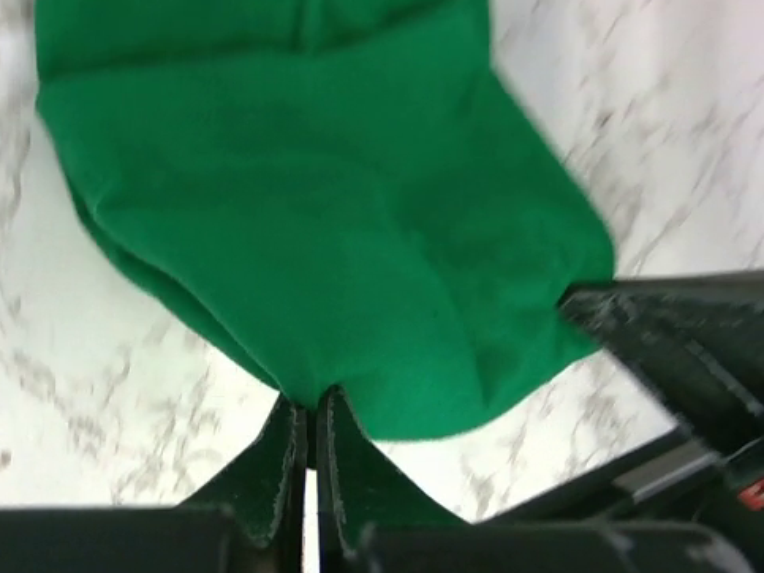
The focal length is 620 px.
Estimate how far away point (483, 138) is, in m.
0.262
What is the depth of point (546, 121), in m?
0.318
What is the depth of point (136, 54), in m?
0.216
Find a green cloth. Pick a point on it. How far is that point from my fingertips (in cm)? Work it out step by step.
Where the fingertips would meet: pixel (313, 401), depth: about 14.9 cm
Green cloth: pixel (299, 154), depth: about 23.2 cm
Forward = object depth - fingertip depth = 23.2 - 14.9 = 8.3 cm
Right of the fingertips: about -0.6 cm
Down from the fingertips: about -8.2 cm
Distance = sqrt(forward^2 + right^2 + down^2) = sqrt(8.3^2 + (-0.6)^2 + (-8.2)^2) = 11.7 cm
